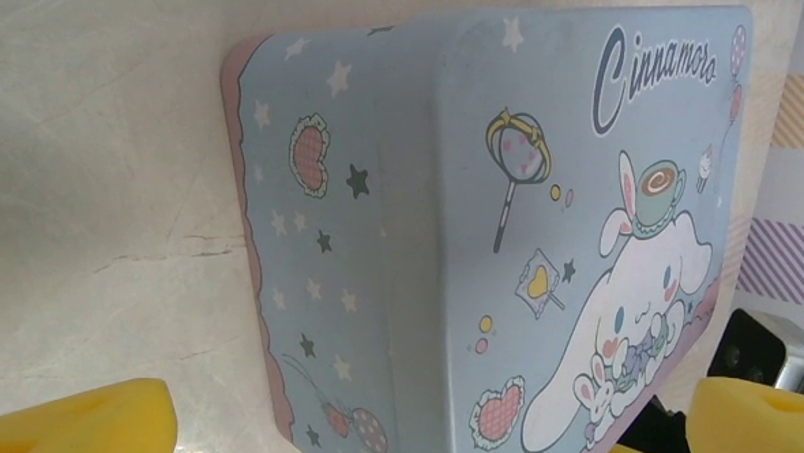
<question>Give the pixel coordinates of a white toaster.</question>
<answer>I can't spot any white toaster.</answer>
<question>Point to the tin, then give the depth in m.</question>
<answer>x=544, y=218, 0.11m</answer>
